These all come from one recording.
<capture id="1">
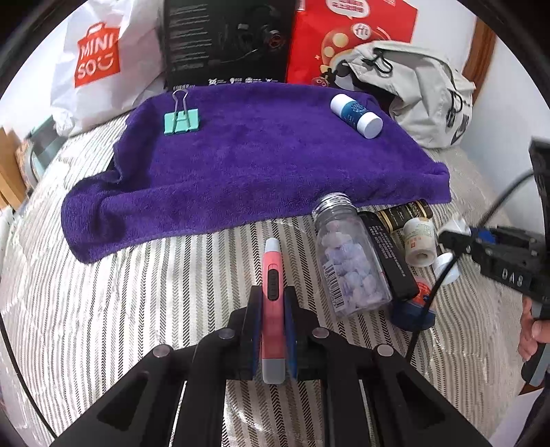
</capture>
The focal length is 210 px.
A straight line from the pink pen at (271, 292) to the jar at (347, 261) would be 4.7 centimeters long.
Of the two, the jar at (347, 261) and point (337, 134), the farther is point (337, 134).
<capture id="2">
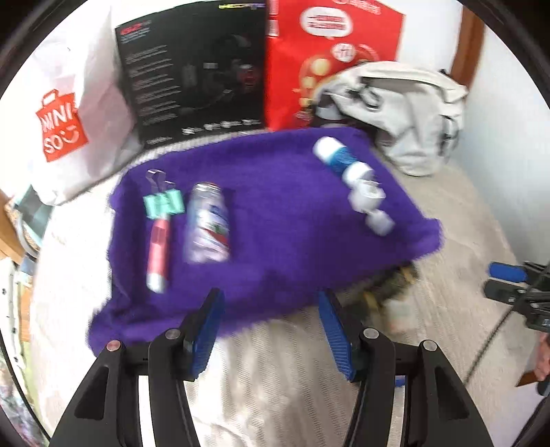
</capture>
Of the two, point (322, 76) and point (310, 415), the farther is point (322, 76).
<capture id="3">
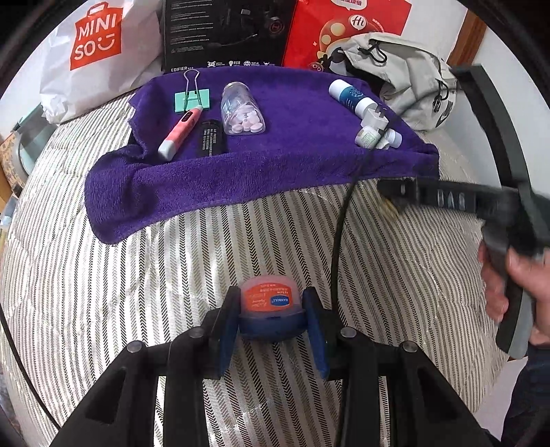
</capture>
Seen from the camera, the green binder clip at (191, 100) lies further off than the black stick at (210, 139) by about 2.9 centimeters.
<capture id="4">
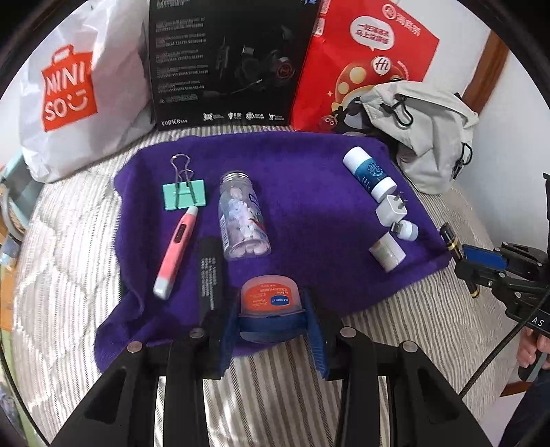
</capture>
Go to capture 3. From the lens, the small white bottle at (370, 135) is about 19.2 centimeters away.
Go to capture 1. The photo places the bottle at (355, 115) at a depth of 22.6 centimeters.
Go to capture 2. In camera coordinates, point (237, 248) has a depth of 20.8 centimeters.
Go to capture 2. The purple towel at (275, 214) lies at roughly 23.1 centimeters from the camera.
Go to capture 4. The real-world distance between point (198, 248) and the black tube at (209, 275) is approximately 2.6 centimeters.
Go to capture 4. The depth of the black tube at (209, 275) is 16.0 centimeters.
